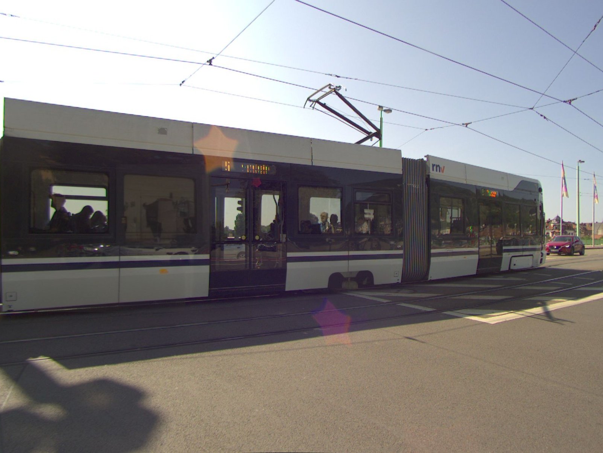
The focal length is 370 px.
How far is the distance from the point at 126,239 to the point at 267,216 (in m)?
2.86

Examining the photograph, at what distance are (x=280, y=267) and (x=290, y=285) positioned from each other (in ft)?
1.55

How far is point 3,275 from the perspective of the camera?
236 inches

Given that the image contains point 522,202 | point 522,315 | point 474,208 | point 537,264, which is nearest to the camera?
point 522,315

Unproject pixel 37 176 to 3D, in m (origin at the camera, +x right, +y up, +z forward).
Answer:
(-4.46, 0.82, 6.12)

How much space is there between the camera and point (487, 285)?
10.1 metres

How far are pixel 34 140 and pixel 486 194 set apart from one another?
12.6 metres

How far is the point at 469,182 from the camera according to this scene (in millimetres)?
12059

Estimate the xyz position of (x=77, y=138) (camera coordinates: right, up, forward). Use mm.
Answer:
(-3926, 1478, 6386)

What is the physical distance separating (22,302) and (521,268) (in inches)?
600

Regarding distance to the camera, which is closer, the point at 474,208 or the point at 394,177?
the point at 394,177

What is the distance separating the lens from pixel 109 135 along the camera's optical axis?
662cm

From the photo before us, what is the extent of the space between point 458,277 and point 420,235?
2.16m

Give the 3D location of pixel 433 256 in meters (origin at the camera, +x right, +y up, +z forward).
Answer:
(3.84, -0.85, 10.96)

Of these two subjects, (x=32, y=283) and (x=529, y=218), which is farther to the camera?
(x=529, y=218)

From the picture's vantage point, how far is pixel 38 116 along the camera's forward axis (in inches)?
242

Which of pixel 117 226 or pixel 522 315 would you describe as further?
pixel 117 226

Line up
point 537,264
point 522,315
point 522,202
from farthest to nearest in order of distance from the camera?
point 537,264 → point 522,202 → point 522,315

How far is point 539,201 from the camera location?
16.3 m

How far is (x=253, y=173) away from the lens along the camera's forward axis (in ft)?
26.3

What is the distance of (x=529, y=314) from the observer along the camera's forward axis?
6723mm

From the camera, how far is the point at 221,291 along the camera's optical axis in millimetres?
7662

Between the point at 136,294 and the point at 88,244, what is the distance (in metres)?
1.22
